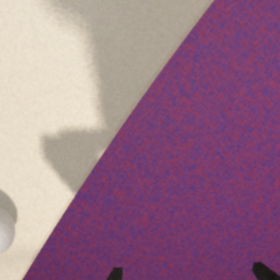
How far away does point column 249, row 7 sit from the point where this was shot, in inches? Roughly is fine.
The distance from the camera to point column 249, row 7 is 28 in.
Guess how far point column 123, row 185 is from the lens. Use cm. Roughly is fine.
Seen from the camera, point column 123, row 185 lies at a depth of 91 cm.
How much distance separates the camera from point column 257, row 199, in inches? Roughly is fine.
From where the picture was taken, point column 257, row 199 is about 37 in away.
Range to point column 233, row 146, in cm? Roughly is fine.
Looking through the camera, point column 233, row 146 is about 87 cm away.
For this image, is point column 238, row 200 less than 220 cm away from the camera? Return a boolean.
True
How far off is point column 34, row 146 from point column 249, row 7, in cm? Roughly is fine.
In the real scene, point column 249, row 7 and point column 34, row 146 are separated by 83 cm, point to point.
